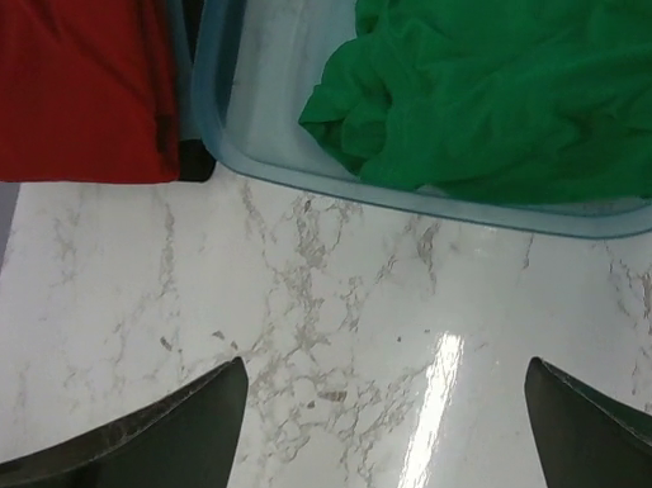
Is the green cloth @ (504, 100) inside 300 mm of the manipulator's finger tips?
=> yep
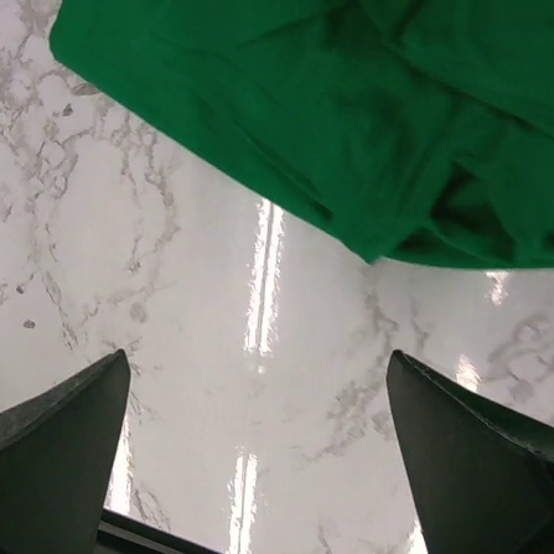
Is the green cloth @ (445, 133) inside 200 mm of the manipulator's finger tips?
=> yep
